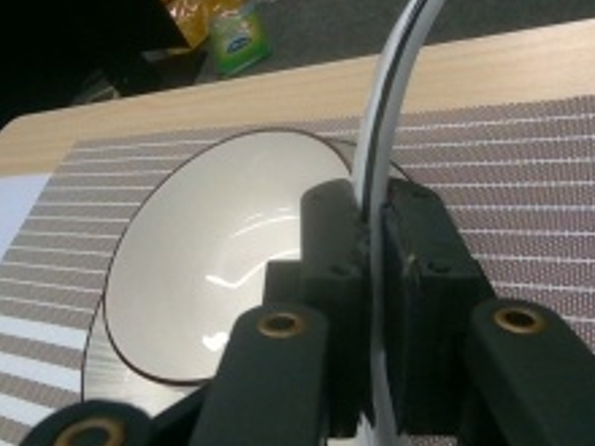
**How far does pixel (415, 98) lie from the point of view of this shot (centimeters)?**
~36.2 cm

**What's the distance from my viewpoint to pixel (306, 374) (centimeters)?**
~6.4 cm

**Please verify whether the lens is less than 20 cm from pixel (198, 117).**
no

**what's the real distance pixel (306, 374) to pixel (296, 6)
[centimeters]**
~174.8 cm

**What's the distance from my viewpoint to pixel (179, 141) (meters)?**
~0.412 m

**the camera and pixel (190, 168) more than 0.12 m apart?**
yes

